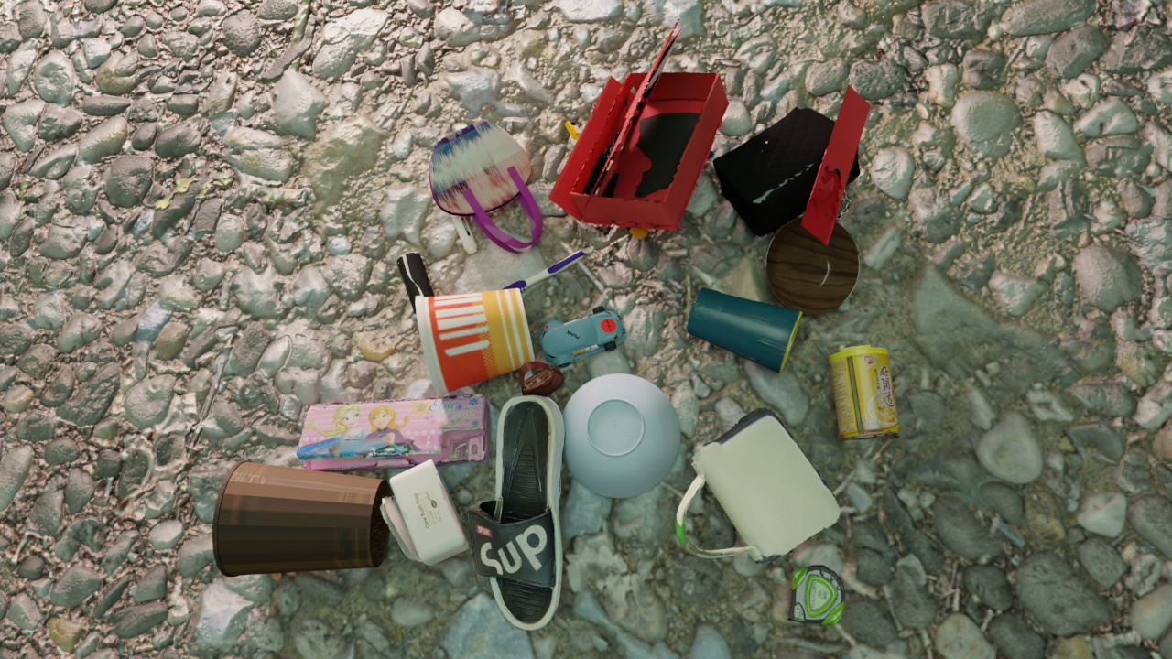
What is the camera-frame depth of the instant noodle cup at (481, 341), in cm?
100.9
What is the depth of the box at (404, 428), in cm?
101.6
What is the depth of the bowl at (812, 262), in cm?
101.6
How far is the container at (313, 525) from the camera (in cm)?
97.5
